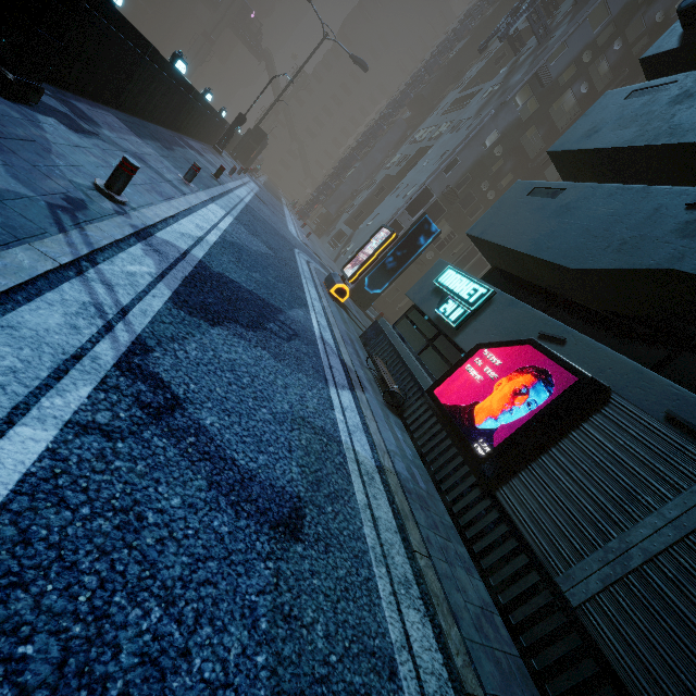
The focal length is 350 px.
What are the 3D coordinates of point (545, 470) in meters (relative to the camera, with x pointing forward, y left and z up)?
(4.86, -2.76, -1.71)

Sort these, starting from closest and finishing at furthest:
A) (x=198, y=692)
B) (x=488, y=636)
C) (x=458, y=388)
(x=198, y=692)
(x=488, y=636)
(x=458, y=388)

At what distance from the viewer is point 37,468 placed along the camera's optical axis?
1.82m

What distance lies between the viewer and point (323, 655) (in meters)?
2.23

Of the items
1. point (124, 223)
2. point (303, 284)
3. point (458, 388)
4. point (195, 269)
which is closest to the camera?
point (124, 223)

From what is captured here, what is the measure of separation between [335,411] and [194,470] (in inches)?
117

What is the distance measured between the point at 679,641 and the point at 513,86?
28673 millimetres

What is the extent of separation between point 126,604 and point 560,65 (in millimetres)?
32199

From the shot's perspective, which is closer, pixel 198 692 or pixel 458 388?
pixel 198 692

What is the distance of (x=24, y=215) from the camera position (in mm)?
3297

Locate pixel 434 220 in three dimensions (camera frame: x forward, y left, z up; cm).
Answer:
(2567, -638, 943)

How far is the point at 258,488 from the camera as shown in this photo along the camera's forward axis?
290cm

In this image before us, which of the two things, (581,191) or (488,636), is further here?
(581,191)

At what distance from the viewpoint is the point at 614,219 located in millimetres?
6625

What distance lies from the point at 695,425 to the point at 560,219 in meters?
5.35

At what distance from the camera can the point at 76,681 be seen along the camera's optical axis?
1.37 m

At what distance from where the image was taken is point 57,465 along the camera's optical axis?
1.90 meters

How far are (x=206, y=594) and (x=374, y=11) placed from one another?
100470 millimetres

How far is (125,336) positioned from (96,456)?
1.33 metres

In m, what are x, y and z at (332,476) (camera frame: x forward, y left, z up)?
(3.89, 0.18, -1.44)

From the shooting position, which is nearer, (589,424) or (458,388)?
(589,424)

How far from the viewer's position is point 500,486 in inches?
204

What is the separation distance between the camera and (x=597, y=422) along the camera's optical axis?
15.5ft
